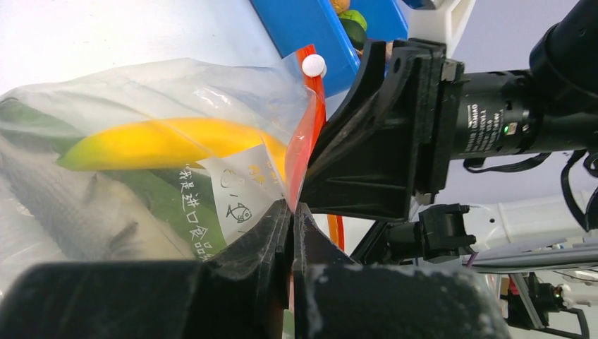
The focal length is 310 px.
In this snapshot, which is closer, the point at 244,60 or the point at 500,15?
the point at 244,60

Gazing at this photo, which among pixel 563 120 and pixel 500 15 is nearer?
pixel 563 120

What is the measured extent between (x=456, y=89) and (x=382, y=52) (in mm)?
62

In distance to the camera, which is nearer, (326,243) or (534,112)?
(326,243)

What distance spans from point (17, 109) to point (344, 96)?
0.49m

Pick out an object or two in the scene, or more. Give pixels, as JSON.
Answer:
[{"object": "zipper", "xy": [310, 134]}]

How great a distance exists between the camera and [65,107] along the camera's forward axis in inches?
10.41

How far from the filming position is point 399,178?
0.18m

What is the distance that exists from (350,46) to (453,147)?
0.904 feet

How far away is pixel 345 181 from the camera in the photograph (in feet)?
0.63

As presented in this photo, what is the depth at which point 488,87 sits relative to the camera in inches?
7.19

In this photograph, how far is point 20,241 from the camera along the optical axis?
225 millimetres

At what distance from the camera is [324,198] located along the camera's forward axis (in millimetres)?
200

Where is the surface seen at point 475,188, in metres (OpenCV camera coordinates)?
(0.425, 0.038, 0.748)

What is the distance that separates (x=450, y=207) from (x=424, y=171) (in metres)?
0.34

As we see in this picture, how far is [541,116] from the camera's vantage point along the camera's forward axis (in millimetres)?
180

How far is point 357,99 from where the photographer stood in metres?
0.21

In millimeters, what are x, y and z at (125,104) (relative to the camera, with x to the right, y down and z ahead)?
(-176, -67, 300)
